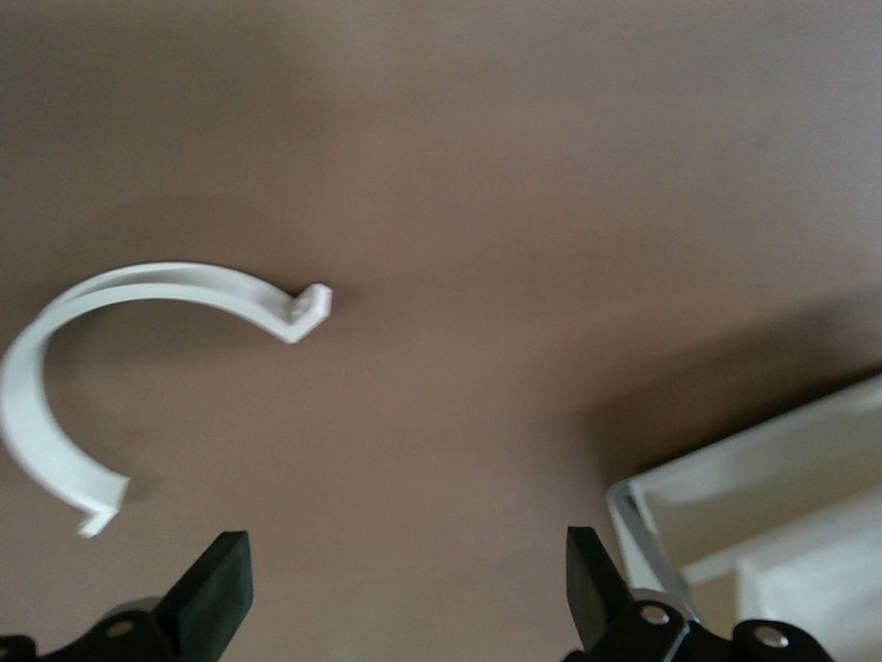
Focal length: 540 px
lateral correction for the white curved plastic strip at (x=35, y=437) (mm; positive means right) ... -203
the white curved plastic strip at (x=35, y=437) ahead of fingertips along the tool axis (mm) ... 111
